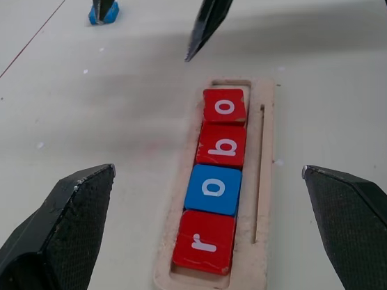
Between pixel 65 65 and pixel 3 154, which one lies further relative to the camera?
pixel 65 65

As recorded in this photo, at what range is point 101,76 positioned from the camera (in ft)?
0.836

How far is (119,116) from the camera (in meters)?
0.223

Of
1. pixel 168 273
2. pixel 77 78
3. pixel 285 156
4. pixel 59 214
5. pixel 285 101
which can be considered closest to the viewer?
pixel 59 214

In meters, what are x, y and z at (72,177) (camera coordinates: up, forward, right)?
(-0.010, 0.079, -0.035)

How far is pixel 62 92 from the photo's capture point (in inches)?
9.69

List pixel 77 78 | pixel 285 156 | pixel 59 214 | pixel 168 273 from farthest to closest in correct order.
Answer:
pixel 77 78, pixel 285 156, pixel 168 273, pixel 59 214

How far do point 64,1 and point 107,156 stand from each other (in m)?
0.271

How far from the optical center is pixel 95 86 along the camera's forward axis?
24.7 cm

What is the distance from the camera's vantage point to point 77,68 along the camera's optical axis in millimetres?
265

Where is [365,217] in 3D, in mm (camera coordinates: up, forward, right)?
(-19, 70, 44)

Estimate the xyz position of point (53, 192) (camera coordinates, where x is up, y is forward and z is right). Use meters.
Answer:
(-0.013, 0.071, -0.037)

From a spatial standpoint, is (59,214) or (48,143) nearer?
(59,214)

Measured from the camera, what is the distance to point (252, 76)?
0.235 meters

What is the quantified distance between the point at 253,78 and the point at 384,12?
159mm

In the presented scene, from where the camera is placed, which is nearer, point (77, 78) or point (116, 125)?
point (116, 125)

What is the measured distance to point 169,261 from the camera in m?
0.150

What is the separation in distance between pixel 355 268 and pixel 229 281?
0.082 m

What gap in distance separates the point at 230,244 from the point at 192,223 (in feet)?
0.079

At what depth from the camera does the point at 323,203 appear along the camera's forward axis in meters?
0.091

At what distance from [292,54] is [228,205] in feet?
0.519

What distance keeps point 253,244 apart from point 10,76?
276mm

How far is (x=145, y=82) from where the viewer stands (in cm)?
24.4
